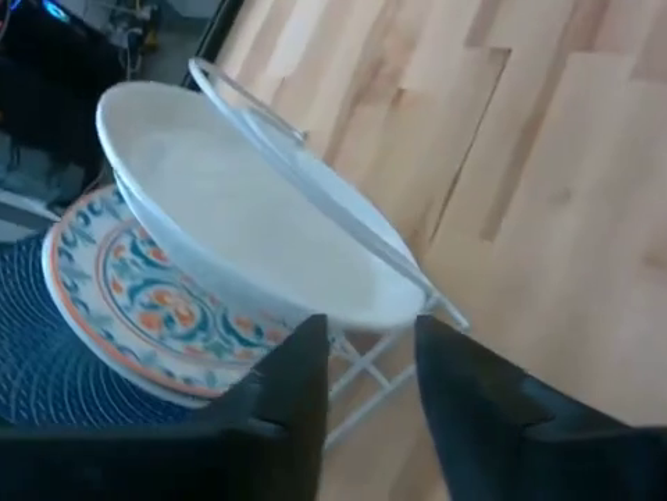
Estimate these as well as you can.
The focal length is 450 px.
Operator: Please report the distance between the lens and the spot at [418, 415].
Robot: Roughly 31.2 cm.
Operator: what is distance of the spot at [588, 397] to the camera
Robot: Roughly 26.4 cm.
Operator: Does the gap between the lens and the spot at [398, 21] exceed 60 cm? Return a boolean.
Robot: False
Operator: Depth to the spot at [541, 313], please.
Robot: Roughly 29.1 cm.
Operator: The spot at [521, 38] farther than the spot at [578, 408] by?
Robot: Roughly 29.0 cm.
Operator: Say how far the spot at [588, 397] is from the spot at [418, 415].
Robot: Roughly 10.7 cm.
